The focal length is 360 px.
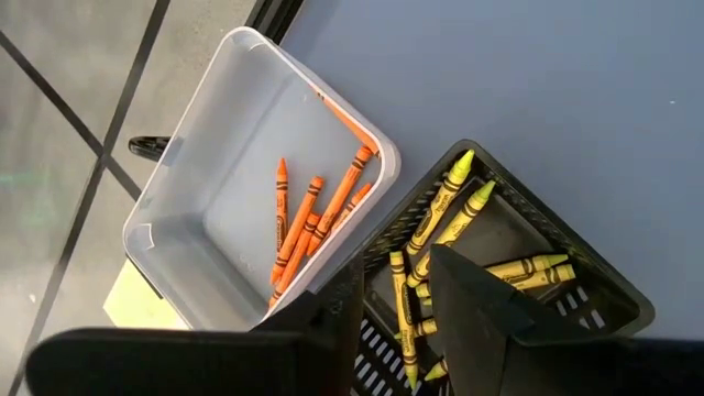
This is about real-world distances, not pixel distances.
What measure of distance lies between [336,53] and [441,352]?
0.22 meters

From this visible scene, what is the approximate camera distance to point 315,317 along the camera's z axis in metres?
0.06

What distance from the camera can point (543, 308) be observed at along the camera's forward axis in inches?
2.64

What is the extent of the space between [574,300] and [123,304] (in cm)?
43.0

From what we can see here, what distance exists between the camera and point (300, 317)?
6.2cm

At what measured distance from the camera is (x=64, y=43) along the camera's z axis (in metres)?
1.73

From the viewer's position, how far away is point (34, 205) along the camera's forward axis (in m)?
2.05

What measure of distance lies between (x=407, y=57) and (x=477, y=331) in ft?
0.64

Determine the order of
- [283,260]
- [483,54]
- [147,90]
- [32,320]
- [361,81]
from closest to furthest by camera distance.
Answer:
[483,54] < [361,81] < [283,260] < [147,90] < [32,320]

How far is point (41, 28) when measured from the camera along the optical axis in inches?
70.83

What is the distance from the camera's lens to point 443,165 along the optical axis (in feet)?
0.57

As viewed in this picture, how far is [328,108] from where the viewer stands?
9.94 inches

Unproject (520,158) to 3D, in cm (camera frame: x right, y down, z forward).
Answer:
(9.7, -2.5, 20.8)

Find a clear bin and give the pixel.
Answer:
(209, 209)

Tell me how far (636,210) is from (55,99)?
7.961 ft

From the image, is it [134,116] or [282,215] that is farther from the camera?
[134,116]

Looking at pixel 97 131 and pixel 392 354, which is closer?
pixel 392 354

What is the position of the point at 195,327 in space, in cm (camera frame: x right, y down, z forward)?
(-11.0, 8.6, 24.4)
